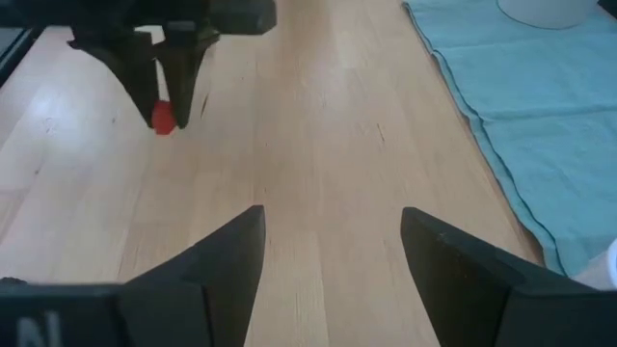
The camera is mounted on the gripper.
Q: Find the depth of the spot at (280,53).
A: 35.9 cm
Q: Is the distance from the camera to the spot at (88,84) smaller than the distance from the camera to the spot at (521,119)? Yes or no?
A: no
Q: What's the camera's distance to the spot at (260,90)?
A: 32.4 cm
Q: How much distance separates the camera from the spot at (209,98)?
A: 32.1 cm
Q: The spot at (207,26) — depth?
A: 21.4 cm
Q: What's the depth of the spot at (324,314) in this frame?
A: 19.9 cm
